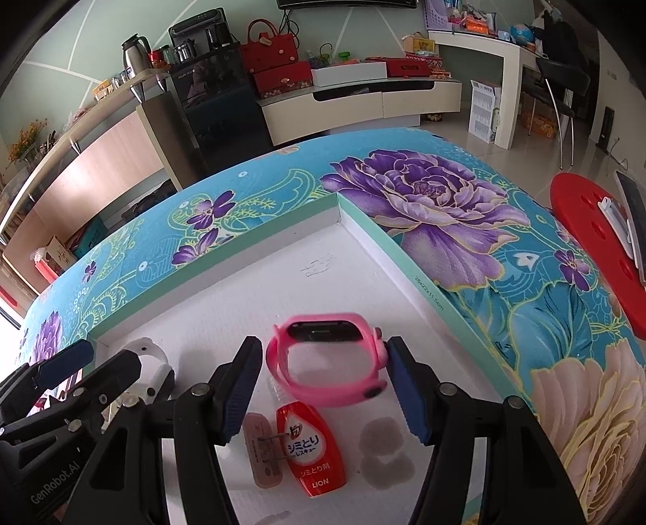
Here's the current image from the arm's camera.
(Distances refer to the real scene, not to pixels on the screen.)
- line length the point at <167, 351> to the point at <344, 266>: 6.4 inches
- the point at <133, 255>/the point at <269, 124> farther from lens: The point at <269, 124>
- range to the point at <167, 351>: 6.7 inches
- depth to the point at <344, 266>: 7.5 inches
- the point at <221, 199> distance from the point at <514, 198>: 13.5 inches
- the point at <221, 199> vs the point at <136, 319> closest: The point at <136, 319>
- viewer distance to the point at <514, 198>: 7.8 inches
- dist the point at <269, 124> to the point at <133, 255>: 41.2 inches
